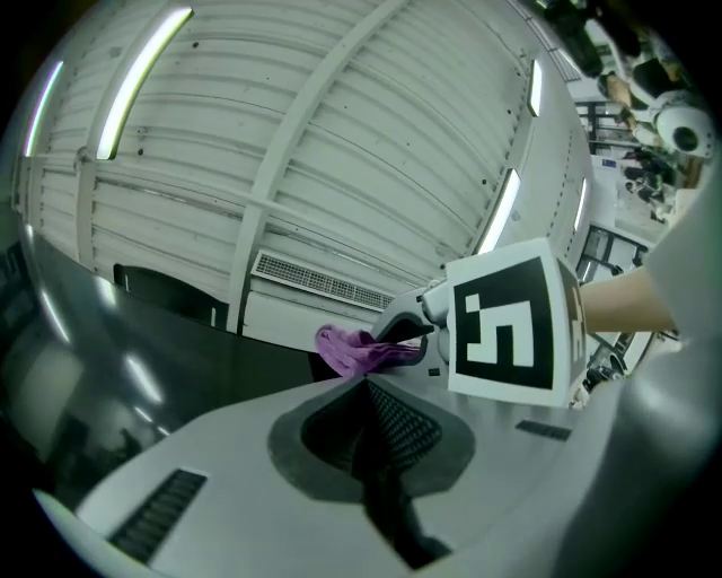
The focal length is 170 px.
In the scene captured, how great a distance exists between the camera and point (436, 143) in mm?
1104

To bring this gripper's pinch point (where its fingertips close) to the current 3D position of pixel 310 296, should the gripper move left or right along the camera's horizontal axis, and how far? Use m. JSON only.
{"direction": "left", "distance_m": 0.343}

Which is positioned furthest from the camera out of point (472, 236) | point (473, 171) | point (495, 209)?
point (472, 236)

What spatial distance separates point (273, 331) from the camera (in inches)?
43.17

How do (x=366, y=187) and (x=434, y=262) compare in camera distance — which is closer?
(x=366, y=187)

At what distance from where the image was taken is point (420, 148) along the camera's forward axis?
3.610 feet

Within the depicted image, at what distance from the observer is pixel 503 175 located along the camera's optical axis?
1.32 m

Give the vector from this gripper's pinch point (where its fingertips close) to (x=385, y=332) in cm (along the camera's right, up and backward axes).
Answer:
(2.0, 0.7, -7.6)

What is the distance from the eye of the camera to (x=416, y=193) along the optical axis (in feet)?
4.14

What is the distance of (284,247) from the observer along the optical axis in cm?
119.7

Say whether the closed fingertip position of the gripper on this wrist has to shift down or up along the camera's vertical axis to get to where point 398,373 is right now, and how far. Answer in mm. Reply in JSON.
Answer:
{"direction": "down", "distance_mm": 29}

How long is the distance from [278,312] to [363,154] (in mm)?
1264

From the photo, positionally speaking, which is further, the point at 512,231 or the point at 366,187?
the point at 512,231

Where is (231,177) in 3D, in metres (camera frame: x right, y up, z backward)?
(-0.879, 0.777, -0.875)

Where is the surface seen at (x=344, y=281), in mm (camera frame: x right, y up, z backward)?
(-112, 67, -1207)

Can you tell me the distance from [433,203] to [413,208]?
214 mm

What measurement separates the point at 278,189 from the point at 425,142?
1.22 m

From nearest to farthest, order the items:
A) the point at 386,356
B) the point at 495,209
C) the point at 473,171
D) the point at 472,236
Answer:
the point at 386,356
the point at 495,209
the point at 473,171
the point at 472,236

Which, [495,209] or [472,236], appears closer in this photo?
[495,209]

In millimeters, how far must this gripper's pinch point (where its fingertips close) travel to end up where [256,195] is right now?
1103

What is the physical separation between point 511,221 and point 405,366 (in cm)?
262.4

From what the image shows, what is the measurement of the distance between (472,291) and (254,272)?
3.535 feet

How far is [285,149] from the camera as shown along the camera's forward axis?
761 millimetres

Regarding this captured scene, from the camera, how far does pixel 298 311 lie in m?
1.09

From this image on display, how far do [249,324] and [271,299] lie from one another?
0.25 meters

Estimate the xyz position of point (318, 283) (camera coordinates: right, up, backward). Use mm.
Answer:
(-275, 47, -1109)

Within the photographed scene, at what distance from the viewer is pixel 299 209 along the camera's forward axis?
111.0 cm
